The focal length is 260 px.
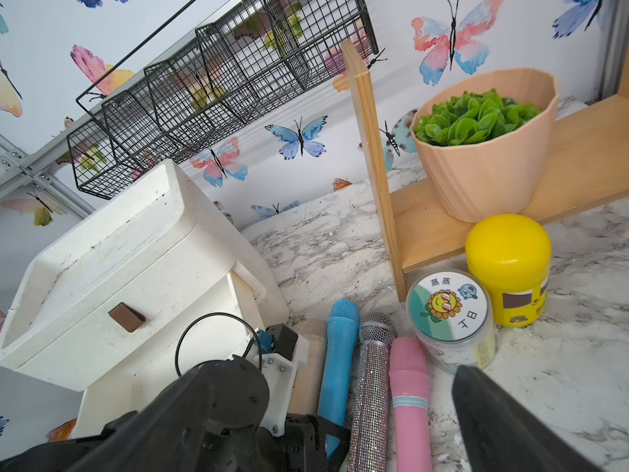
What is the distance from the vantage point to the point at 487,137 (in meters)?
0.244

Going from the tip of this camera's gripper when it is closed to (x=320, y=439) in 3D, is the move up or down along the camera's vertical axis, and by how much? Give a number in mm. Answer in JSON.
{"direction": "down", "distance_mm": 118}

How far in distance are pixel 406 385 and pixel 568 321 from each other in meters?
0.194

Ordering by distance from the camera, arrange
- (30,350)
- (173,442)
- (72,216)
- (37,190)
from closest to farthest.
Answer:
1. (173,442)
2. (30,350)
3. (37,190)
4. (72,216)

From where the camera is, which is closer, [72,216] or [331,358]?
[331,358]

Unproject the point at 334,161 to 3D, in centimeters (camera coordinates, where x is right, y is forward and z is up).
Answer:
(5.1, 65.5, 17.3)

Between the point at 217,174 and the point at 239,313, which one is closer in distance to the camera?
the point at 239,313

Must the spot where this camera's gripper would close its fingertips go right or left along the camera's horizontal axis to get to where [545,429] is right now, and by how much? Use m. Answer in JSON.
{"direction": "right", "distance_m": 0.053}

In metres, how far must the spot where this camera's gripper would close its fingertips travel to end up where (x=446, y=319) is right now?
0.217

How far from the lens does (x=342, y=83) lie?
0.539 metres

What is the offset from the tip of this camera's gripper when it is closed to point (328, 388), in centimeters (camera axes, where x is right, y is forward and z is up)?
(1.3, 23.0, -12.5)

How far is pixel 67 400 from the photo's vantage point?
647mm

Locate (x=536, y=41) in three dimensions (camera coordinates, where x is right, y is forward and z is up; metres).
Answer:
(0.392, 0.447, 0.321)

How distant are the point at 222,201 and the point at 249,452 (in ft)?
2.184

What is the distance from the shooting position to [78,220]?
0.767 metres

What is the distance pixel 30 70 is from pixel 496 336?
920mm

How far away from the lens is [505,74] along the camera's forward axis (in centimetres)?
29.3

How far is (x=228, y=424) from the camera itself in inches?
6.33

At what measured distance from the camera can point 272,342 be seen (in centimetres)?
26.8

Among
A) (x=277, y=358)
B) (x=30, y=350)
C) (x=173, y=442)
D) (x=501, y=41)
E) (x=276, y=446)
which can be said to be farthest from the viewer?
(x=501, y=41)

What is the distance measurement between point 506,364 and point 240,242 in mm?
417

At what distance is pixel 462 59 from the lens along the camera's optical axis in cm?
48.2

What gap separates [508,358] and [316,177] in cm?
52.5

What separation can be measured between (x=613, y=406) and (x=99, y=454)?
37.7cm

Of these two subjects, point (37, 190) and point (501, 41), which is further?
point (37, 190)

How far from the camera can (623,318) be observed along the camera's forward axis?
0.263m

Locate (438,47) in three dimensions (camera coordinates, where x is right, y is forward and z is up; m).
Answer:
(0.230, 0.475, 0.323)
